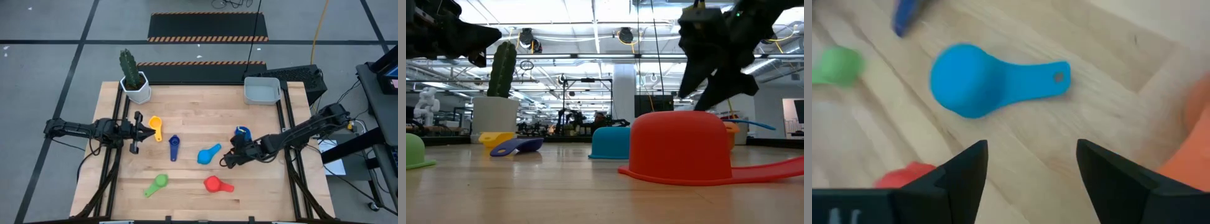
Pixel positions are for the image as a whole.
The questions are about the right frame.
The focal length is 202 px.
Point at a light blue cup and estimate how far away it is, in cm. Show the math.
Position in the image: (992, 84)
Opposite edges: (930, 74), (1053, 96)
Apparent size = √((1053 - 930)² + (96 - 74)²) = 125 px
Physical size ≈ 11.6 cm
Depth = focal length × physical size / apparent size = 202 × 11.6 / 125 = 18.7 cm
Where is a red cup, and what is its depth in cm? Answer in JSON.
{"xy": [905, 174], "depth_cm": 18.9}
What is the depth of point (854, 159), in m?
0.272
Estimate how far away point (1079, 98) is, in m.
0.173
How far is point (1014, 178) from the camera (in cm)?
18.3
